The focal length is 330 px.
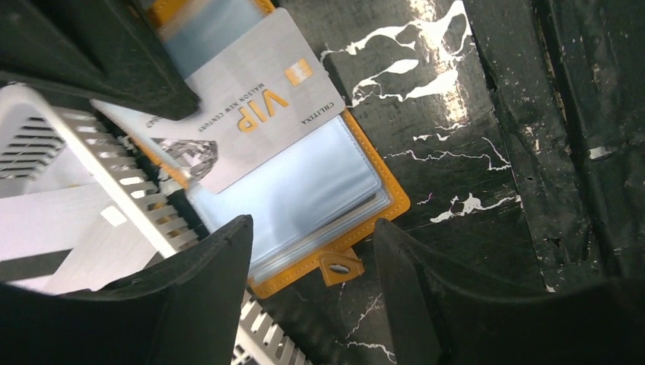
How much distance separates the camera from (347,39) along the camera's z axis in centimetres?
16.8

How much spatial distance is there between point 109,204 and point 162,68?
0.101m

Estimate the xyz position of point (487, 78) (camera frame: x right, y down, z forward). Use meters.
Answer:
(0.087, -0.054, 0.166)

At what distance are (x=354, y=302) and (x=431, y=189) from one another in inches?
3.07

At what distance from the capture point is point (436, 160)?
169 mm

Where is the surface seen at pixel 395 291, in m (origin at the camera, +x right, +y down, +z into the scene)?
(0.026, 0.035, 0.108)

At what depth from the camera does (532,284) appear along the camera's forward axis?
170 millimetres

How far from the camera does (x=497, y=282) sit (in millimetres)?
77

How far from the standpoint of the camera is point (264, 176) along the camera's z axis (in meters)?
0.176

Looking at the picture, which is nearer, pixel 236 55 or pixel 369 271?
pixel 236 55

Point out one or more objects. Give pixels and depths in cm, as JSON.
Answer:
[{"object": "silver credit card marked VIP", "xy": [251, 114], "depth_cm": 15.5}, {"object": "card holder", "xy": [319, 182], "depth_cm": 17.0}]

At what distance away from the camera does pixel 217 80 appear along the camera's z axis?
147 mm

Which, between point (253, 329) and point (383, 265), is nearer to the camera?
point (383, 265)

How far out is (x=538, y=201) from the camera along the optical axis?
17.0cm

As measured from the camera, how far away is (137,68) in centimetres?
12.9

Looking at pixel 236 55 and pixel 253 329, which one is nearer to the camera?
pixel 236 55

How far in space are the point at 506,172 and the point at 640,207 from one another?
65 mm

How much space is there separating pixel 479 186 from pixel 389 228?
7.1cm
